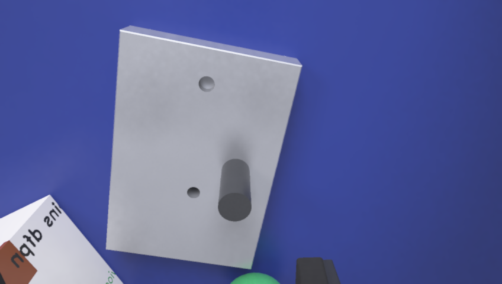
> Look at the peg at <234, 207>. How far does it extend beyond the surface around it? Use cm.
3.3 centimeters
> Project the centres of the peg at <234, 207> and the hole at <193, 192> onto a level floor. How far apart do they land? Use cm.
2.5 centimeters
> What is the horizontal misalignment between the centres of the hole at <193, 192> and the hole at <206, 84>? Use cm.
5.9 centimeters
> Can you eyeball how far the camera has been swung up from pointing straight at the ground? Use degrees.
23°
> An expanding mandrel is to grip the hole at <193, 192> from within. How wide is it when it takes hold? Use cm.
0.7 centimeters
